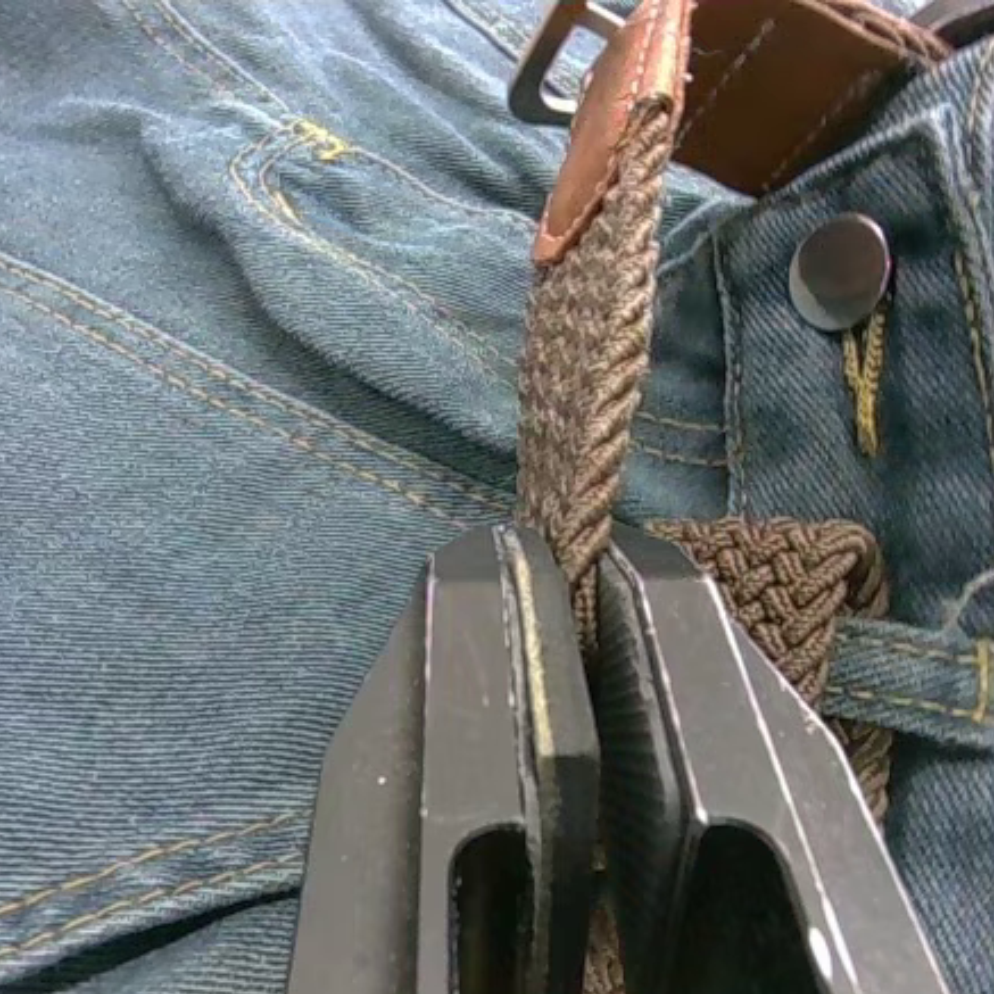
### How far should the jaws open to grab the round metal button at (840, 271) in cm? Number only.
1.6

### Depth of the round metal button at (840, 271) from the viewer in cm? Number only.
12.8

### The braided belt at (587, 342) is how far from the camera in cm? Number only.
9.1

